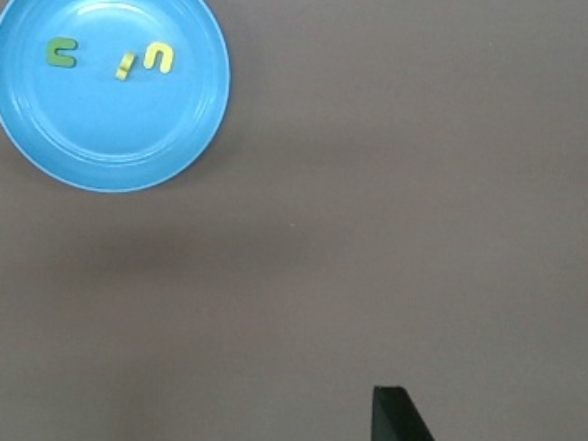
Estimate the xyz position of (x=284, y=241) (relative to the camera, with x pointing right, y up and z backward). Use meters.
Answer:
(-0.010, -0.018, -0.611)

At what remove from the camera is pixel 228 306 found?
0.62 m

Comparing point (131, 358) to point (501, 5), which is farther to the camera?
point (131, 358)

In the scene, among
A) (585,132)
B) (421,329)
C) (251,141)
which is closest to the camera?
(251,141)

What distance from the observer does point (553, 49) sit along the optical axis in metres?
0.59

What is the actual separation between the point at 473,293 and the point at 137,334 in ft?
1.07

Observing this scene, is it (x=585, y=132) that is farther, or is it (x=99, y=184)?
(x=585, y=132)

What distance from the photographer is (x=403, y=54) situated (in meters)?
0.57

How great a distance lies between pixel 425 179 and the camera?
61.3 cm

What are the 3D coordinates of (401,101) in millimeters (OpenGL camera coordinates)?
(95, 107, -584)

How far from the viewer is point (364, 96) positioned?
577mm

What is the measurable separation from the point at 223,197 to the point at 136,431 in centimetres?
25.7

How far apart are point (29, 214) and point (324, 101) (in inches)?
11.16

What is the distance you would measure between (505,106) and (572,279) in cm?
19.4

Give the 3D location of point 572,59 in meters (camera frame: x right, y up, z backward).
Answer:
(0.249, 0.146, -0.597)

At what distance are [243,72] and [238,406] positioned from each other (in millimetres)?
331

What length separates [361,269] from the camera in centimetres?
63.3

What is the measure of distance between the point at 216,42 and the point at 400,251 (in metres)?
0.26

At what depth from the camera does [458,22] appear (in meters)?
0.57

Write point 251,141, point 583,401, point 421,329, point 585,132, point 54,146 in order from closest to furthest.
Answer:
point 54,146 < point 251,141 < point 585,132 < point 421,329 < point 583,401

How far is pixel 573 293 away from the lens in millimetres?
679

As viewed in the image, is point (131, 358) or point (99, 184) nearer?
point (99, 184)

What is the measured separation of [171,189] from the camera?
576 millimetres
